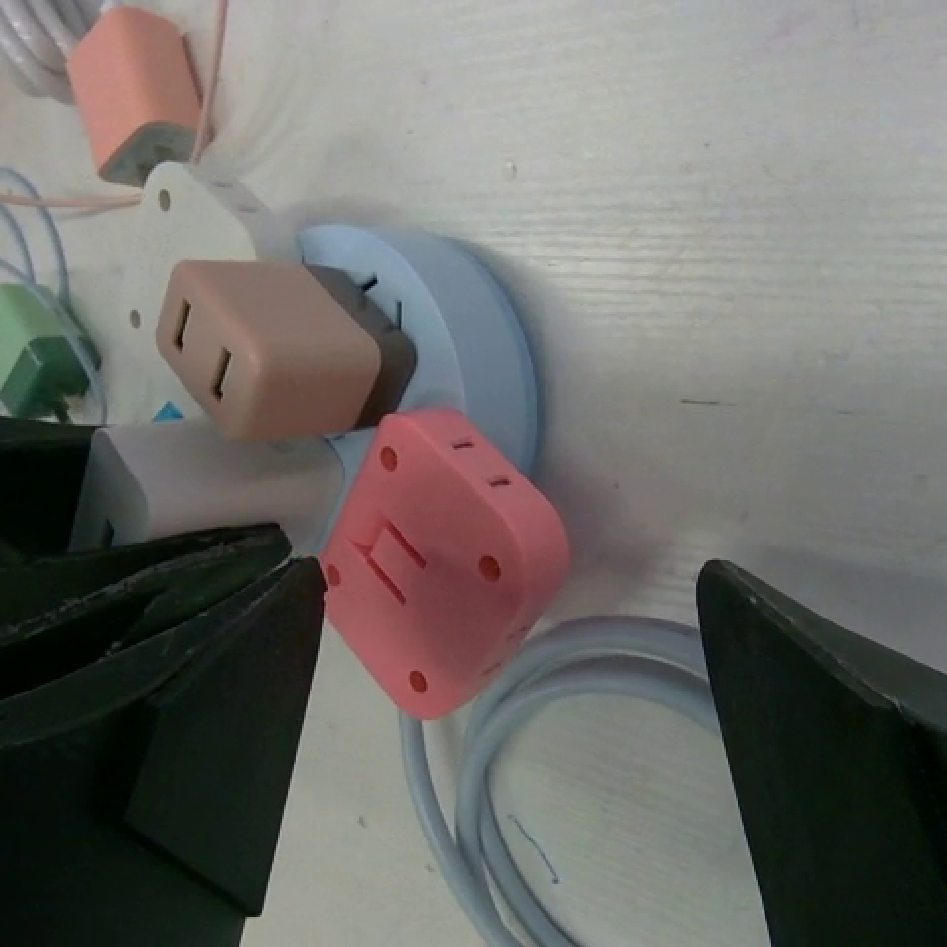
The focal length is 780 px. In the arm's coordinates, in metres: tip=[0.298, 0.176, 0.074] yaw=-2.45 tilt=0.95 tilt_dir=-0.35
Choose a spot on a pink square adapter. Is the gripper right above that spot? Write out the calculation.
Pink square adapter: pixel (131, 73)
Where the gripper would land: (545, 568)
Error right in the image ≈ -0.172 m
Error up in the image ≈ 0.144 m
Image right, in the arm's axes = (cos(yaw), sin(yaw)) = (cos(-2.45), sin(-2.45)) = (-0.770, -0.638)
Image up, in the arm's axes = (-sin(yaw), cos(yaw)) = (0.638, -0.770)
Move = error right · image right + error up · image up = -0.172 · (-0.770, -0.638) + 0.144 · (0.638, -0.770) = (0.224, -0.001) m
Target = tip + move = (0.298, 0.176) + (0.224, -0.001) = (0.522, 0.175) m
Distance to move = √(0.224² + (-0.001)²) = 0.224 m
Lined up (within 0.02 m)? 0.224 ≥ 0.02, so no
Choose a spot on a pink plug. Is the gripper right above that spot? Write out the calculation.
Pink plug: pixel (446, 561)
Where the gripper would land: (545, 568)
Error right in the image ≈ -0.024 m
Error up in the image ≈ -0.001 m
Image right, in the arm's axes = (cos(yaw), sin(yaw)) = (cos(-2.45), sin(-2.45)) = (-0.770, -0.638)
Image up, in the arm's axes = (-sin(yaw), cos(yaw)) = (0.638, -0.770)
Move = error right · image right + error up · image up = -0.024 · (-0.770, -0.638) + (-0.001) · (0.638, -0.770) = (0.018, 0.016) m
Target = tip + move = (0.298, 0.176) + (0.018, 0.016) = (0.316, 0.192) m
Distance to move = √(0.018² + 0.016²) = 0.024 m
Lined up (within 0.02 m)? 0.024 ≥ 0.02, so no
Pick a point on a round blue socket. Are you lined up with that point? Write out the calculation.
Round blue socket: pixel (429, 285)
Where the gripper would land: (545, 568)
Error right in the image ≈ -0.041 m
Error up in the image ≈ 0.062 m
Image right, in the arm's axes = (cos(yaw), sin(yaw)) = (cos(-2.45), sin(-2.45)) = (-0.770, -0.638)
Image up, in the arm's axes = (-sin(yaw), cos(yaw)) = (0.638, -0.770)
Move = error right · image right + error up · image up = -0.041 · (-0.770, -0.638) + 0.062 · (0.638, -0.770) = (0.071, -0.022) m
Target = tip + move = (0.298, 0.176) + (0.071, -0.022) = (0.369, 0.154) m
Distance to move = √(0.071² + (-0.022)²) = 0.074 m
Lined up (within 0.02 m)? 0.074 ≥ 0.02, so no
